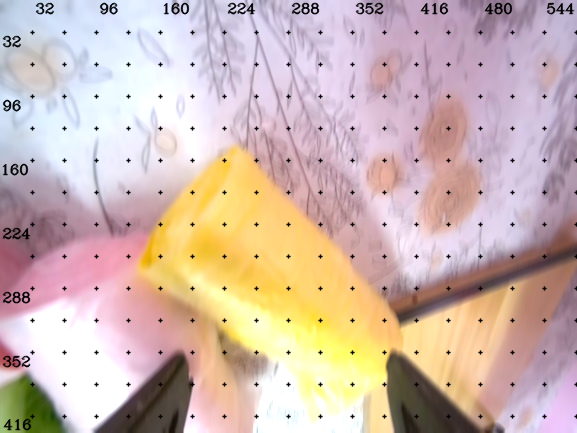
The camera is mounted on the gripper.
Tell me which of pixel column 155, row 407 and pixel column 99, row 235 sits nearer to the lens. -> pixel column 155, row 407
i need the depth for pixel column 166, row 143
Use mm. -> 99
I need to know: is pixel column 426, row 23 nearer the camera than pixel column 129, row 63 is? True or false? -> false
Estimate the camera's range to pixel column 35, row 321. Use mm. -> 72
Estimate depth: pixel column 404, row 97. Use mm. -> 118
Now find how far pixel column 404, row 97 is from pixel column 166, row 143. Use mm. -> 110
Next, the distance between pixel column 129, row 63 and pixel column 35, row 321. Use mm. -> 83
